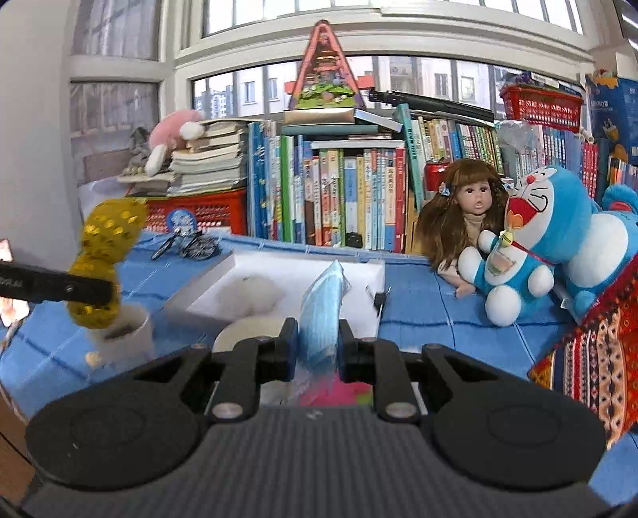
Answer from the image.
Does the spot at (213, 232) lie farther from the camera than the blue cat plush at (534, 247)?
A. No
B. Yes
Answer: B
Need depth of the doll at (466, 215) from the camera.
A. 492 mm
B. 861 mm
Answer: A
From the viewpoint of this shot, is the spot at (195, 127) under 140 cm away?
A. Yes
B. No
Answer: A
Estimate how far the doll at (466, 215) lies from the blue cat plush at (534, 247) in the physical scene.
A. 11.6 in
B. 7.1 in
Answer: B
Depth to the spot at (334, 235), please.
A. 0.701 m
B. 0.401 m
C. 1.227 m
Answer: A
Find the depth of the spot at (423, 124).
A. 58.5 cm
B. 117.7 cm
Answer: A
